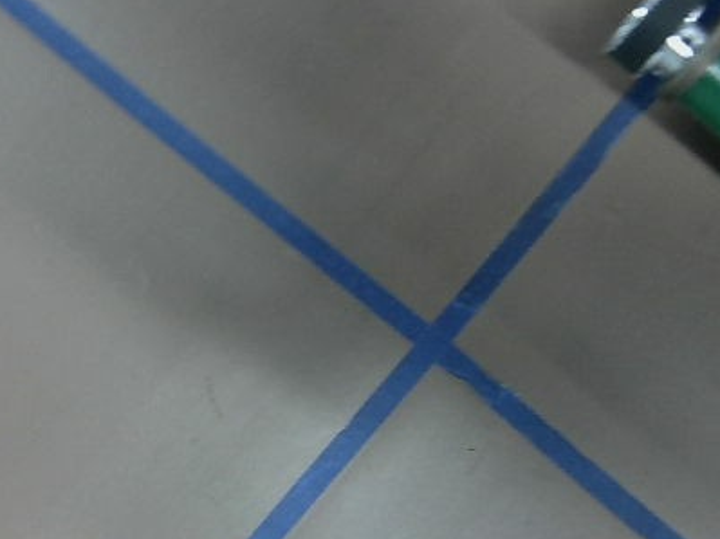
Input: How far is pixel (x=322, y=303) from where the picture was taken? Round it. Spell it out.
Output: thirteen inches
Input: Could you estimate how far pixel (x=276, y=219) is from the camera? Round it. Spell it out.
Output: thirteen inches
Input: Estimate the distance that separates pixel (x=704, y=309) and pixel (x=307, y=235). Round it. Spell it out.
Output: six inches
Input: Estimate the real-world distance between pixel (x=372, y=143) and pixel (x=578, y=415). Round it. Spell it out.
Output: five inches
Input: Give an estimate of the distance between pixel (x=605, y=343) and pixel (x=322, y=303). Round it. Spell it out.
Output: four inches
